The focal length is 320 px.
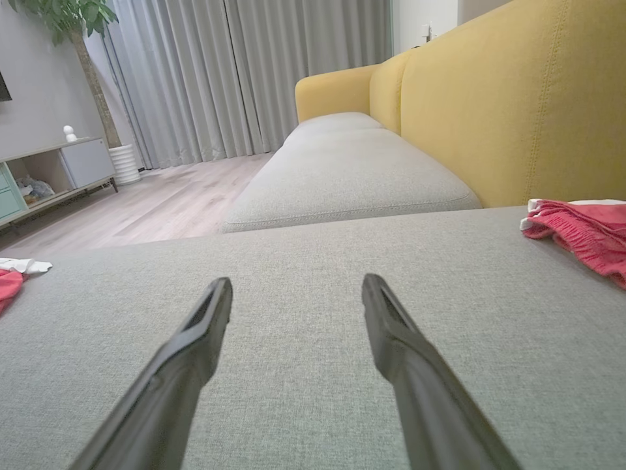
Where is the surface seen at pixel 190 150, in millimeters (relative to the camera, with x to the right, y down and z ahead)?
(-1458, -998, 3820)

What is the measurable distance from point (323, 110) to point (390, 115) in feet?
4.029

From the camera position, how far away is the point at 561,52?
1.683 feet

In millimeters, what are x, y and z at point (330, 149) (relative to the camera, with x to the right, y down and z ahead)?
(57, -292, 1137)

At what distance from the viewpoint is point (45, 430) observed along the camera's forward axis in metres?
0.205

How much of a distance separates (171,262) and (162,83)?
386.7 centimetres

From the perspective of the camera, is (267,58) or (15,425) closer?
(15,425)

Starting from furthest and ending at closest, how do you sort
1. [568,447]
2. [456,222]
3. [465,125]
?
[465,125] > [456,222] > [568,447]

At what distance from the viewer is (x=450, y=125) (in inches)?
35.19

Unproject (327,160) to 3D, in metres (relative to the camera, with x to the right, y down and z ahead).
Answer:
(0.039, -0.215, 0.970)

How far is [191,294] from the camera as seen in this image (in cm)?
33.0

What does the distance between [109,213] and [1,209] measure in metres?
0.606

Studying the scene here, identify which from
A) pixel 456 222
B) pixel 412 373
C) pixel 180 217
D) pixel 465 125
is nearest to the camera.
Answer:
pixel 412 373

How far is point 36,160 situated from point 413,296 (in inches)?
122.01

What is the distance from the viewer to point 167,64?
3.493 m

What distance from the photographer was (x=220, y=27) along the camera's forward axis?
3357 mm

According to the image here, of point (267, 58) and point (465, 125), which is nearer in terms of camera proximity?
point (465, 125)

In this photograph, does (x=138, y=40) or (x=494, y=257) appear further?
(x=138, y=40)

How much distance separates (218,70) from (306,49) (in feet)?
3.121

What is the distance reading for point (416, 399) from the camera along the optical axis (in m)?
0.071

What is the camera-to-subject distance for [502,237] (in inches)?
14.82

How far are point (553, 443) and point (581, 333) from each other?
0.097 meters

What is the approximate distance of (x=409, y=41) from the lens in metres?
2.618
